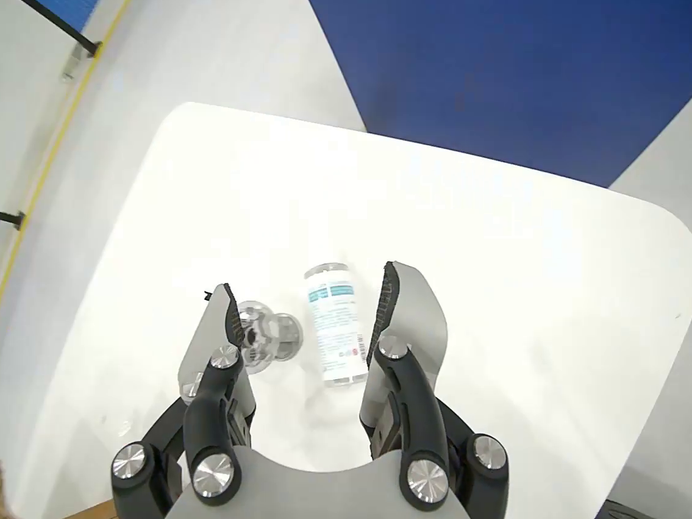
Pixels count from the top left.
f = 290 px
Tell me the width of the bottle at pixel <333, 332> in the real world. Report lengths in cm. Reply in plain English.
A gripper closing on the bottle at pixel <333, 332> needs an opening of about 3.6 centimetres.
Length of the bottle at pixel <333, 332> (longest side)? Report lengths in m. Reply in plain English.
The object referred to as the bottle at pixel <333, 332> is roughly 0.090 metres long.
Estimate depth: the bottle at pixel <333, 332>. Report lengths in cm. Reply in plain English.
The camera sees the bottle at pixel <333, 332> at a depth of 21.8 centimetres.
